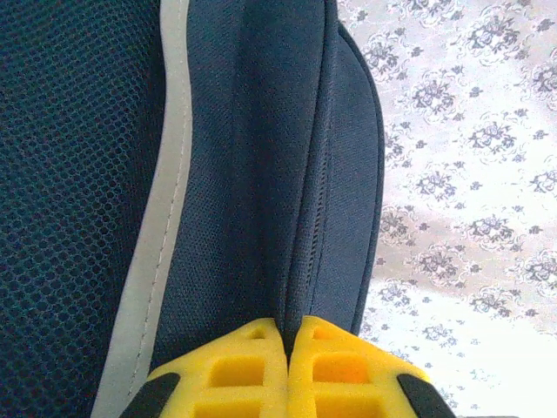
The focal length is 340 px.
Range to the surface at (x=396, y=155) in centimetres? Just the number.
47.5
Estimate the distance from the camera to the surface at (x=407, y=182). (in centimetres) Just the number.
47.8
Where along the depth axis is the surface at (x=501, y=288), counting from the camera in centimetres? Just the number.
45.7
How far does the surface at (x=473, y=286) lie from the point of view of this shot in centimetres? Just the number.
47.4
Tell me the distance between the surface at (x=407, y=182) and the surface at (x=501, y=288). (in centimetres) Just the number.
19.0
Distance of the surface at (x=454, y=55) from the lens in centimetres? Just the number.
40.6
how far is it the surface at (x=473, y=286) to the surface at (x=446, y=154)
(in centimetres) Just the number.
18.9
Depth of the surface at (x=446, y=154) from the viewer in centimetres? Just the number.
44.4
